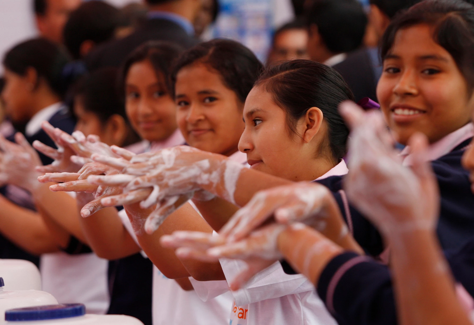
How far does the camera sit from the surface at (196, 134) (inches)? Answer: About 94 in from the camera.
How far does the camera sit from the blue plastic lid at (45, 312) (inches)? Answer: About 63 in from the camera.
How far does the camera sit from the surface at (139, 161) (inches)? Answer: About 67 in from the camera.
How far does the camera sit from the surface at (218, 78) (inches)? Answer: About 93 in from the camera.
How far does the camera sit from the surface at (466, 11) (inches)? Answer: About 80 in from the camera.
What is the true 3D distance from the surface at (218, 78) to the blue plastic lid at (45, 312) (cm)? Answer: The distance is about 96 cm.
